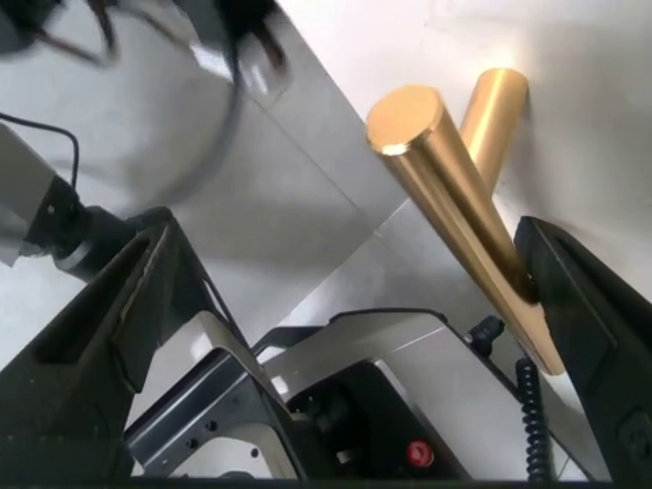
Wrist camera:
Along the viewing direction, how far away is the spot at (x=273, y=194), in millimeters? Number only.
806
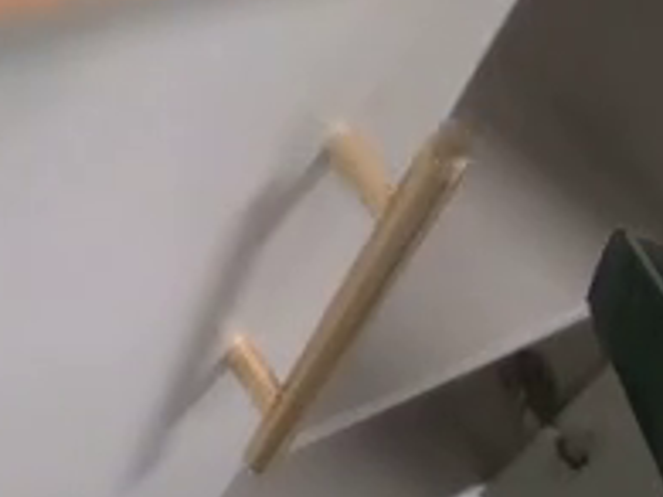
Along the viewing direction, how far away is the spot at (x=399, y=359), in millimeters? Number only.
567
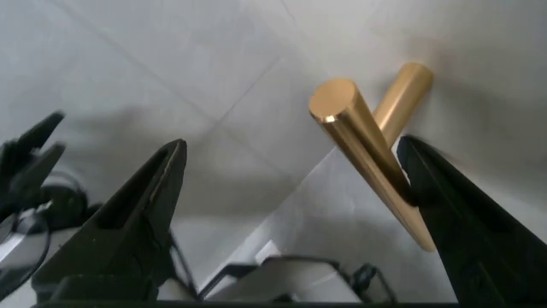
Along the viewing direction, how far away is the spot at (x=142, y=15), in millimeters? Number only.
491
